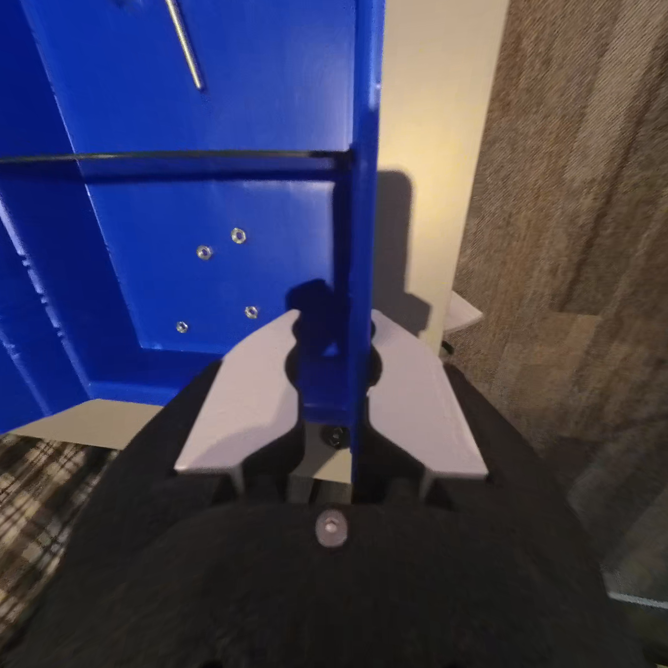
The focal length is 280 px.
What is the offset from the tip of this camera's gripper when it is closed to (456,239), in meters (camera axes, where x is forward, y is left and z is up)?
(0.028, -0.075, 0.049)

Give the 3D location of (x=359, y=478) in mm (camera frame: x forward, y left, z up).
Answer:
(141, -13, -73)

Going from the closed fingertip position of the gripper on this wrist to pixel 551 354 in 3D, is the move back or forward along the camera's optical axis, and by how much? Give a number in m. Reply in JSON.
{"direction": "forward", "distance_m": 0.805}

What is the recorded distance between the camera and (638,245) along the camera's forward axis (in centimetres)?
78.0

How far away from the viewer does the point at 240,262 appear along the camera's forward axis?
19.6cm

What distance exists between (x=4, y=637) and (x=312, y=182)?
600 mm

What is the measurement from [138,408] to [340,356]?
0.223m

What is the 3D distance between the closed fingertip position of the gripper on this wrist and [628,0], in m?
1.043

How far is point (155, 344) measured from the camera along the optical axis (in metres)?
0.237

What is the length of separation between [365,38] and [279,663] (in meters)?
0.124

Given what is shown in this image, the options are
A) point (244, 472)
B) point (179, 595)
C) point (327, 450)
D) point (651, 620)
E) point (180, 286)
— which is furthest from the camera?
point (651, 620)

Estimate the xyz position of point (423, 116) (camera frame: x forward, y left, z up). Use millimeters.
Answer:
(149, -48, 115)

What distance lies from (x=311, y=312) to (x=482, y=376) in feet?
3.295

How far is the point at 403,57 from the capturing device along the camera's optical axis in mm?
140

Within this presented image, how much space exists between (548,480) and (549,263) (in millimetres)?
1005

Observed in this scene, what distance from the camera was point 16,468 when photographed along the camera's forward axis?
38.6cm

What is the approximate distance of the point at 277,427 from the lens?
71 millimetres

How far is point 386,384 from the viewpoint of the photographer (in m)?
0.085

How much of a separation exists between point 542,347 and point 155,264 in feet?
3.664

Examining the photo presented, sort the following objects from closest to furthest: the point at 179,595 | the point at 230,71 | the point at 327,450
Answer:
the point at 179,595, the point at 230,71, the point at 327,450

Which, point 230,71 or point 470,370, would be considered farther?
point 470,370

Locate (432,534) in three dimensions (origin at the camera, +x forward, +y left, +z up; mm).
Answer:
(48, -17, -35)

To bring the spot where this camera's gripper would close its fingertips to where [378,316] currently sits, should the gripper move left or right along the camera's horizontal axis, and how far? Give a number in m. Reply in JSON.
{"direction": "right", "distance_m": 0.019}

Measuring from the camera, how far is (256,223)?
18.3 cm

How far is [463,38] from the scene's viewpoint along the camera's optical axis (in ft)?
0.439

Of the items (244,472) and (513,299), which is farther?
(513,299)

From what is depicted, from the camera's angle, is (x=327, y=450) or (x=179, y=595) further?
(x=327, y=450)
